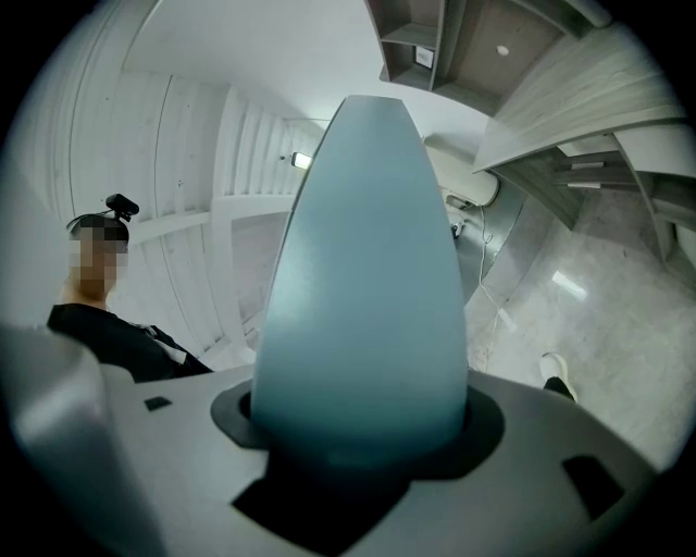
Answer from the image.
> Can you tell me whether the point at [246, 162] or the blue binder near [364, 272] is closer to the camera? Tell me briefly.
the blue binder near [364, 272]
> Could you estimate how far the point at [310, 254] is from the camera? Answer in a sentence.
The camera is 2.9 inches from the point at [310, 254].
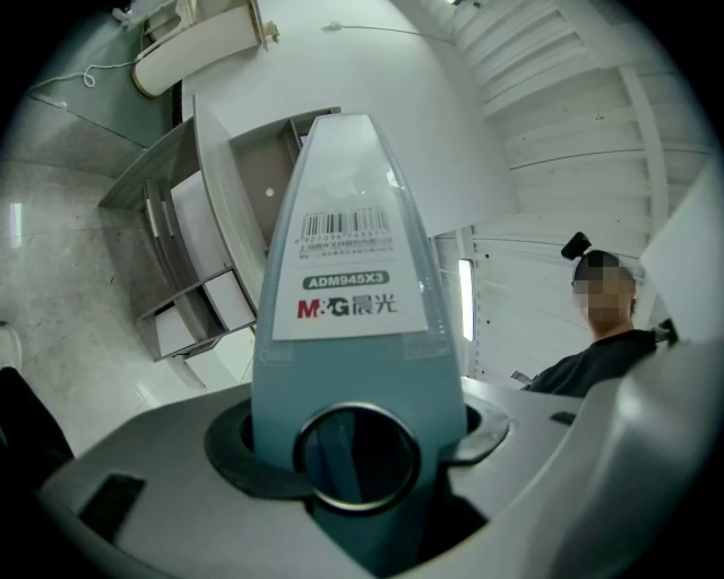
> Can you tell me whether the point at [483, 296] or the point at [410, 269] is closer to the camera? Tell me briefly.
the point at [410, 269]
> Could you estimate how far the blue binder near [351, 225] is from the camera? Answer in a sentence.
The camera is 3.5 inches from the blue binder near [351, 225].
